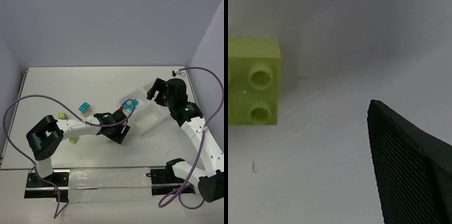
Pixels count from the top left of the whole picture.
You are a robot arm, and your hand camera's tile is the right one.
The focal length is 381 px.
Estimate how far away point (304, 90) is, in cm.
16.9
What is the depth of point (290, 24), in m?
0.155
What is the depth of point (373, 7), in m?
0.156
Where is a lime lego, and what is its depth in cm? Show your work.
Pixel: (241, 81)
Edge pixels: (239, 37), (239, 124)
Span in the image = 124 - 37 = 87 px
Actual span ~ 3.5 cm
Depth = focal length * actual span / span in the image = 381 * 3.5 / 87 = 15.3 cm
